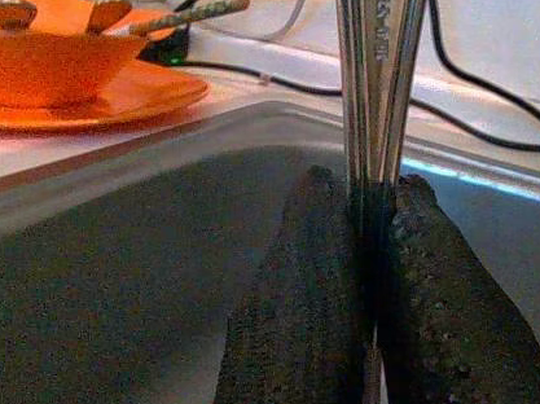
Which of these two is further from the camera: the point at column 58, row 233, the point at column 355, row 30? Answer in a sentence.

That's the point at column 58, row 233.

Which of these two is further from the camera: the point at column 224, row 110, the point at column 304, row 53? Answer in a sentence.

That's the point at column 304, row 53.

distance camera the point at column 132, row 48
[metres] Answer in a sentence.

It's 0.339 m away.

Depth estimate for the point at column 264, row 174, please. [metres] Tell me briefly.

0.364 m from the camera.

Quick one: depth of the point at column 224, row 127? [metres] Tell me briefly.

Looks like 0.376 m.

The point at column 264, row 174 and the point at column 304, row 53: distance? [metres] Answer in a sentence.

My estimate is 0.170 m.

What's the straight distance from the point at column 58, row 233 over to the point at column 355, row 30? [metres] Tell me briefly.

Approximately 0.216 m.

